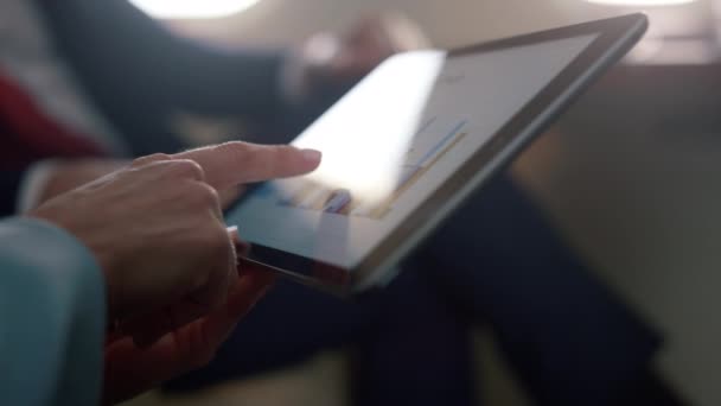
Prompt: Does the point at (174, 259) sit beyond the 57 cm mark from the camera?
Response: No.

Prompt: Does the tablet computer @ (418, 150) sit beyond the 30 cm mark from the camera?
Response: Yes.

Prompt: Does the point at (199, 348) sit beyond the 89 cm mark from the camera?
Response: No.

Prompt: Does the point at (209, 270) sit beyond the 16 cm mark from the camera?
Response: Yes.

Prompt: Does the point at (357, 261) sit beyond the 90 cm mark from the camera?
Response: No.

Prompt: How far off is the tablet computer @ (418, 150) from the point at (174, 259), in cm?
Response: It's about 12.9 cm.

